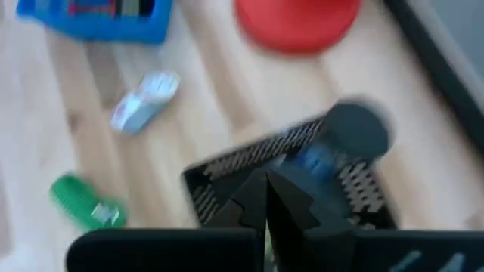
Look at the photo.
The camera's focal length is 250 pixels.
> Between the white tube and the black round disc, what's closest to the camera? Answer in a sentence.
Pretty sure it's the black round disc.
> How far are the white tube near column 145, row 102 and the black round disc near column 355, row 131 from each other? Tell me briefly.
Roughly 201 mm.
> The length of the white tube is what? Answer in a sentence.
It measures roughly 86 mm.
